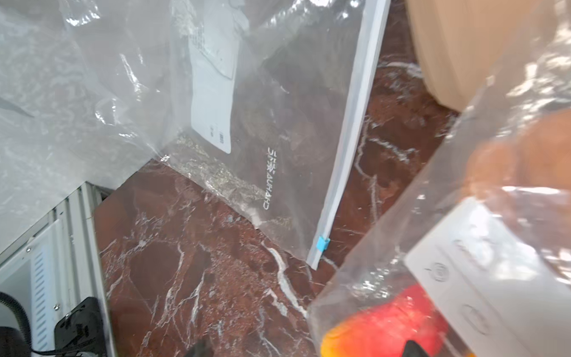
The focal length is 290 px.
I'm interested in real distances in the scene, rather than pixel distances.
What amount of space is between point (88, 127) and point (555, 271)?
0.599 meters

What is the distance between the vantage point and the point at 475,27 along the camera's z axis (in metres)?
0.210

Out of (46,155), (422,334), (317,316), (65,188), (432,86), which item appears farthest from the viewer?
(65,188)

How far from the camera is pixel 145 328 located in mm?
368

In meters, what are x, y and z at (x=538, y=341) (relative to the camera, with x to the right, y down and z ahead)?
(0.116, 0.070, 0.121)

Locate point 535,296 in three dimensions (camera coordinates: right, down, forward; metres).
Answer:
(0.115, 0.050, 0.123)

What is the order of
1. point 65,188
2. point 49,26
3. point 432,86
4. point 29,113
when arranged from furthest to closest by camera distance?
point 65,188
point 29,113
point 49,26
point 432,86

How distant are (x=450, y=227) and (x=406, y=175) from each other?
6.83 inches

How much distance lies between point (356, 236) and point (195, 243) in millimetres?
216

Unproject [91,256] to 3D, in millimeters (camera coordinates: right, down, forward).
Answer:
(-301, 114, 463)

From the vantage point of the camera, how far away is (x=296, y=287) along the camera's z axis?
31.1cm

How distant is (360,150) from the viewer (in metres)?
0.351

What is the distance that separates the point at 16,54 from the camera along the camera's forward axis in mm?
404

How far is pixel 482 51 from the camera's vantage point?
8.83 inches

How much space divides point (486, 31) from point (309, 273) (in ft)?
0.846

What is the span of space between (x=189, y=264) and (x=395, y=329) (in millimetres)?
278

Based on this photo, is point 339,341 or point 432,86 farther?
point 432,86

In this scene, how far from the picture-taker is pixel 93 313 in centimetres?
40.0

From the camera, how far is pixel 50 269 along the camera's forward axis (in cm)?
48.5

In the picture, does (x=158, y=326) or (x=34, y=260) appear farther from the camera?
(x=34, y=260)

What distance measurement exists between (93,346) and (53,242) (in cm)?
22.6

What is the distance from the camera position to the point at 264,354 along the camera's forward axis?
0.295 meters

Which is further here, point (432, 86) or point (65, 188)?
point (65, 188)
